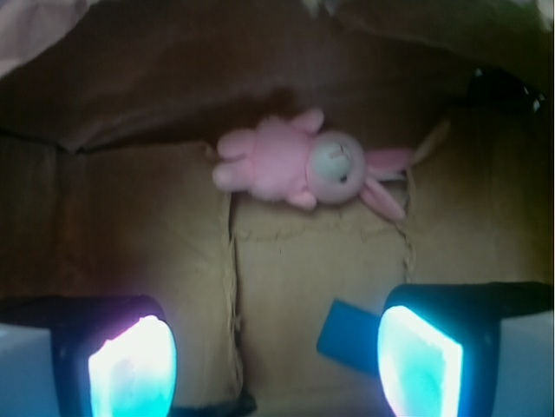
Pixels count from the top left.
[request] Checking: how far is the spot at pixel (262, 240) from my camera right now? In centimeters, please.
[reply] 17.4 cm
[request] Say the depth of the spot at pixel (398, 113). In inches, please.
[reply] 6.3 in
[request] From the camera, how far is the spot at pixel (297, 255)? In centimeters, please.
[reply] 17.2 cm
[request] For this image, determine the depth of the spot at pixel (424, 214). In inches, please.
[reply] 6.4 in
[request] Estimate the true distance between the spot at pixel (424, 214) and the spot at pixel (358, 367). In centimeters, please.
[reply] 9.5 cm
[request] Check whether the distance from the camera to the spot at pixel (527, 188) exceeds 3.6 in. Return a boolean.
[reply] true
